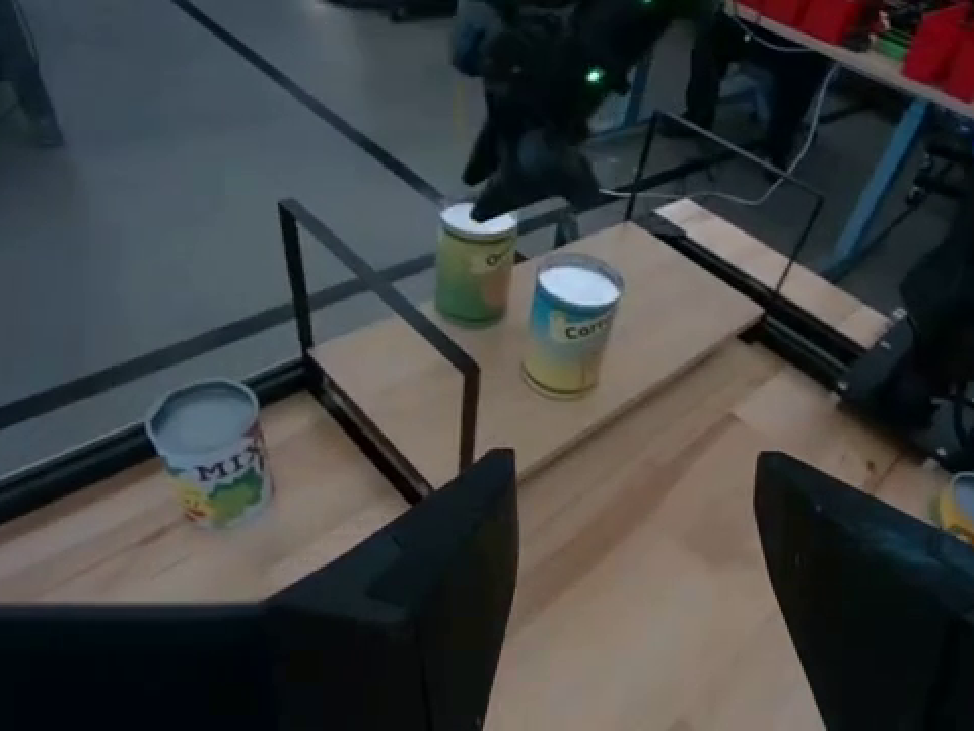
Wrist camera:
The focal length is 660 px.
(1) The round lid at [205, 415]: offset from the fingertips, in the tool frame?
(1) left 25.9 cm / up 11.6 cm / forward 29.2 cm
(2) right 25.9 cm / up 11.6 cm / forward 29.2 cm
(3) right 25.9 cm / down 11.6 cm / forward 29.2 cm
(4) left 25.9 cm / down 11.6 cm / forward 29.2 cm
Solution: (4) left 25.9 cm / down 11.6 cm / forward 29.2 cm
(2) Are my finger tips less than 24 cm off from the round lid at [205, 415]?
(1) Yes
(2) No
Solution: (2) No
